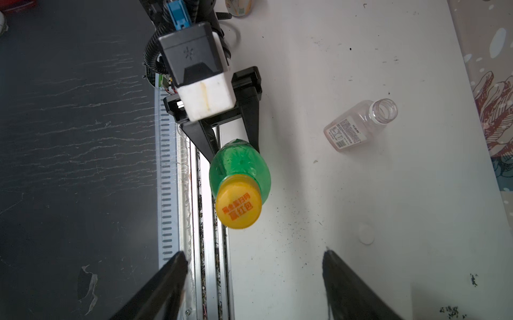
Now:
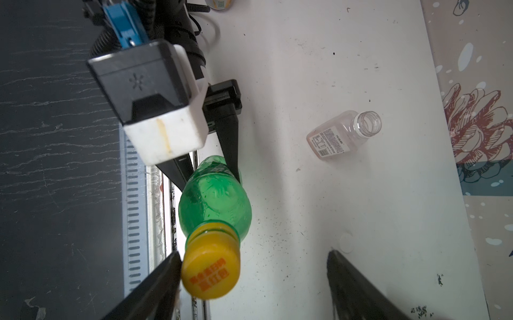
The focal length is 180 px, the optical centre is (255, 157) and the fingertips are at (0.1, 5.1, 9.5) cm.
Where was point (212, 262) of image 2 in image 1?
[240, 196]
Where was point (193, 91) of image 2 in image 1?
[224, 67]
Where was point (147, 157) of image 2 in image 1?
[192, 114]
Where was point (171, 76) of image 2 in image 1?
[211, 49]
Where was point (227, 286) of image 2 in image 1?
[251, 218]
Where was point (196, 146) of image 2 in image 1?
[228, 105]
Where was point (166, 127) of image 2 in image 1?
[206, 89]
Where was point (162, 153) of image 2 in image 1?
[202, 110]
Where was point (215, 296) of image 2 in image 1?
[241, 226]
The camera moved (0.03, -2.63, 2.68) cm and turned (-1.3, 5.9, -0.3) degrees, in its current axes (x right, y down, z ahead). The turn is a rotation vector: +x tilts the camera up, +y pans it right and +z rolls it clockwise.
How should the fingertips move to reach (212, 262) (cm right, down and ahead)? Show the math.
In image 1: (240, 196)
Lens distortion: small
Corrected for the turn = (240, 196) rotated by (1.3, -5.9, 0.3) degrees = (221, 192)
Shift in y = 192 - 262 = -70 px
Pixels from centre = 192 - 157 = 35 px
Depth = (focal length * move down - pixels from centre * move ahead) / shift = (180 * (-2.63) - 35 * 2.68) / (-70) = (-473.4 - 93.8) / (-70) = -567.2 / (-70) = 8.1 cm
Right of the camera ≈ -1.9 cm
Down from the camera ≈ 4.4 cm
Offset = (right, down, depth) - fingertips = (-1.9, 4.4, 8.1) - (0.1, 5.1, 9.5) = (-2.0, -0.7, -1.4) cm
Between the fingers? maybe
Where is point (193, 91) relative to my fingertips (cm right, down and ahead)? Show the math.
In image 1: (224, 67)
Lens distortion: small, but non-square pixels can throw off triangulation
Depth by eye ≈ 9.1 cm
Right of the camera ≈ -3.1 cm
Down from the camera ≈ -3.1 cm
Offset = (right, down, depth) - fingertips = (-3.1, -3.1, 9.1) - (0.1, 5.1, 9.5) = (-3.2, -8.2, -0.4) cm
Between the fingers? no
